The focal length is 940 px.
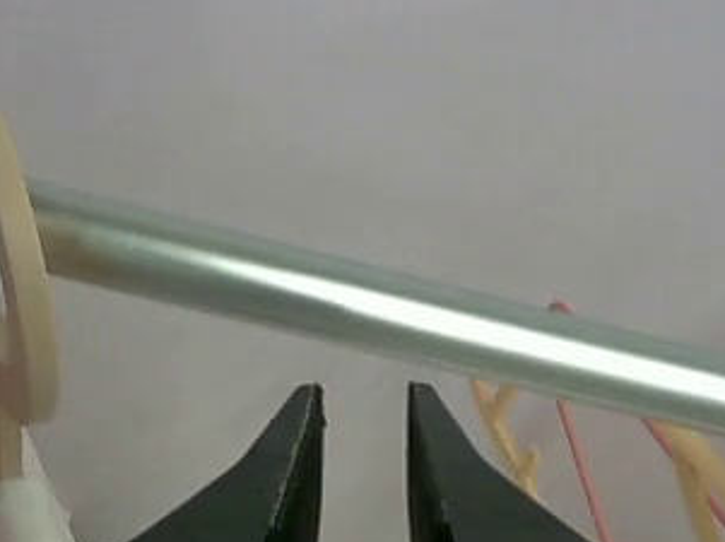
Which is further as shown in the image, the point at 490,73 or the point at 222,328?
the point at 222,328

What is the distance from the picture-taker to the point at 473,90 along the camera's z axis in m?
0.45

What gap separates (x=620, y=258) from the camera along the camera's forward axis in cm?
53.2

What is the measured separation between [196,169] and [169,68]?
0.06 m

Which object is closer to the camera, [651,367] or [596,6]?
[651,367]

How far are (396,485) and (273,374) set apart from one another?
0.479ft

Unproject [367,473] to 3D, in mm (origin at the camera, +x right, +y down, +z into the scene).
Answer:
(3, 141, 653)

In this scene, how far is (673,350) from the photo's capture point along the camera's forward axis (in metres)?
0.23

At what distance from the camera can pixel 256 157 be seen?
47.1cm

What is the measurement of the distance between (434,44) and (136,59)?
5.39 inches

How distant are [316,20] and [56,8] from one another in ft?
0.37

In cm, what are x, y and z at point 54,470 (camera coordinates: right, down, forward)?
(-20.5, 13.3, 62.4)

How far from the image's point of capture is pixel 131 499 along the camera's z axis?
0.65m

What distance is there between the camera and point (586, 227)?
20.28 inches

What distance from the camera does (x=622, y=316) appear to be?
562 millimetres

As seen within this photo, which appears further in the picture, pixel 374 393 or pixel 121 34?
pixel 374 393

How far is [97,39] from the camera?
16.73 inches

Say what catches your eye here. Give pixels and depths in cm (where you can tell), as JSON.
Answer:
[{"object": "rail", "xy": [437, 321], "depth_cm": 21.2}, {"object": "cream hanger hook", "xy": [6, 261]}]
